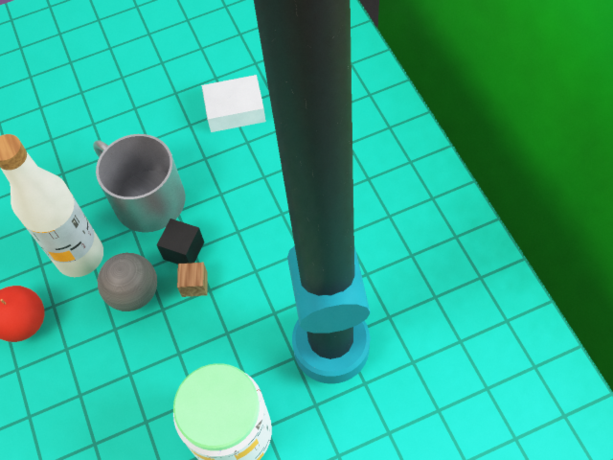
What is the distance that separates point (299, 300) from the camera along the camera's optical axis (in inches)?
27.16

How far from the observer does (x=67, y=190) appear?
81.7cm

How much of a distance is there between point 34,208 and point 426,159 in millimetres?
473

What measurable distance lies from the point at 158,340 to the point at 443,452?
13.21 inches

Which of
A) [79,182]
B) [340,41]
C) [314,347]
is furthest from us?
[79,182]

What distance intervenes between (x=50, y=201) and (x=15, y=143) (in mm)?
81

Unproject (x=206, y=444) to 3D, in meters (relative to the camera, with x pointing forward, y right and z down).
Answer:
(0.712, -0.092, 0.197)

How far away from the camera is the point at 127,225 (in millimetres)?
941

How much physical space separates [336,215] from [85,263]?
450mm

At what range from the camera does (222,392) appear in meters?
0.734

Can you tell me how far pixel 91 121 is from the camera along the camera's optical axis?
1.029m

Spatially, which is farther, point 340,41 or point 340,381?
point 340,381

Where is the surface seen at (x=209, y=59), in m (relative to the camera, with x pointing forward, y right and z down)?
(1.068, -0.134, -0.235)

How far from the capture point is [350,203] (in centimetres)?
55.9

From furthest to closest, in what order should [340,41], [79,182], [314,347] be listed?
[79,182] → [314,347] → [340,41]

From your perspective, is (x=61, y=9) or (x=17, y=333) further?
(x=61, y=9)

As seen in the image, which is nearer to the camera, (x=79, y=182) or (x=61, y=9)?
(x=79, y=182)

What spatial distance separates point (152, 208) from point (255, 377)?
0.751 ft

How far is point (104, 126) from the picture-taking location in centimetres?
102.3

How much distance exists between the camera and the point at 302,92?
0.424 m

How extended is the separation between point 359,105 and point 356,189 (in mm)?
127

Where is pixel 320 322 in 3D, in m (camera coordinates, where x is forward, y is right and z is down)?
(0.696, 0.012, 0.083)

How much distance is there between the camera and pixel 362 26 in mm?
1083
